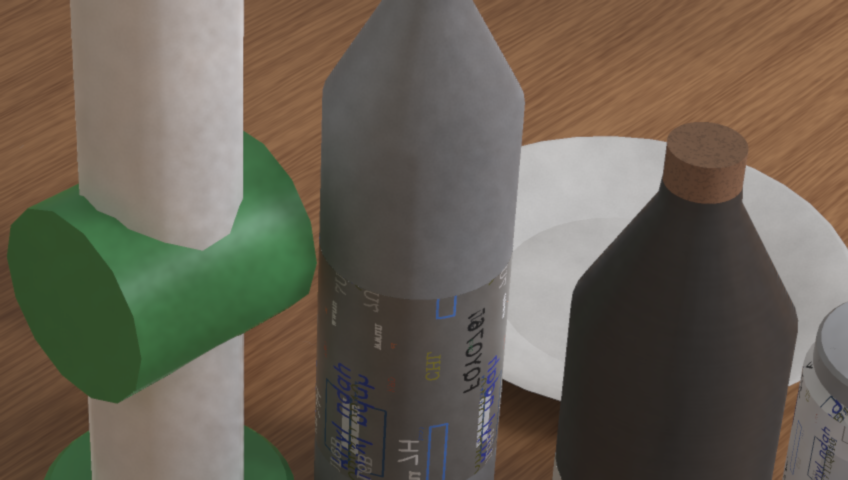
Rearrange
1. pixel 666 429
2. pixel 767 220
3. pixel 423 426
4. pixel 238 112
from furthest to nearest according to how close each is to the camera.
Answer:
pixel 767 220 → pixel 423 426 → pixel 238 112 → pixel 666 429

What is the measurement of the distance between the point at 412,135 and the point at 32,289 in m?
0.179

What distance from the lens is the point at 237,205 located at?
101.5cm

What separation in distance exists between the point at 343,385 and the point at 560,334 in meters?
0.211

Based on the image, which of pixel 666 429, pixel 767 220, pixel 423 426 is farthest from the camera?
pixel 767 220

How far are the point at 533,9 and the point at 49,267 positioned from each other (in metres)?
0.603

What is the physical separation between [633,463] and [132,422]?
249 millimetres

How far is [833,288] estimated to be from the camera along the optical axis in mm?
1293

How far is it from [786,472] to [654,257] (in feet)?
0.884

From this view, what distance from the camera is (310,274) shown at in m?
1.050

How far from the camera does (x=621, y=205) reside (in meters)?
1.368

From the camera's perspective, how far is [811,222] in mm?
1337

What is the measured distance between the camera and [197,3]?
0.931 meters

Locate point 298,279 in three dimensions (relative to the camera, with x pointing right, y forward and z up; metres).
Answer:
(-0.055, 1.045, -0.017)

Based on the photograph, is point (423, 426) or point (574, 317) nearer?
point (574, 317)

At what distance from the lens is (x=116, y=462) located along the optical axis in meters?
1.076

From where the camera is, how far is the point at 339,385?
1099mm

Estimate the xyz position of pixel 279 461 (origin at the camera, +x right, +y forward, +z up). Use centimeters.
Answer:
(-6.9, 114.1, -10.5)

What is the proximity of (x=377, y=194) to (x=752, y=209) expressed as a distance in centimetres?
39.2

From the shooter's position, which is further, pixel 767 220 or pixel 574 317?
pixel 767 220

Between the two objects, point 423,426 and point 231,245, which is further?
point 423,426

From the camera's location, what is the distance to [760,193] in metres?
1.361

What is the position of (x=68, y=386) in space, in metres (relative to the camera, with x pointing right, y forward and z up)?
(-0.183, 1.231, -0.075)
